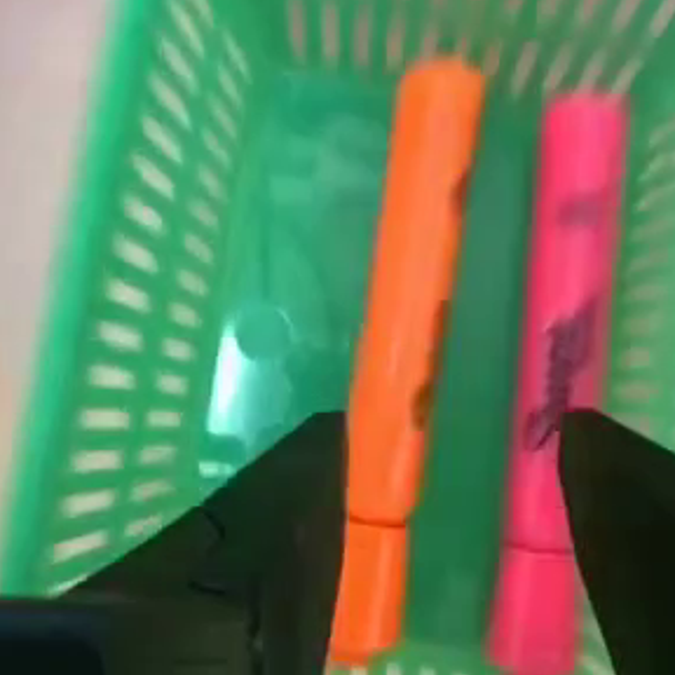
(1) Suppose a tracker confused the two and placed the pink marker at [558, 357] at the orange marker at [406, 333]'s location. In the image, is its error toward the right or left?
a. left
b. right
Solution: a. left
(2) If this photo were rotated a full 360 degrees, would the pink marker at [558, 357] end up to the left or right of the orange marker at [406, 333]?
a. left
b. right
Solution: b. right
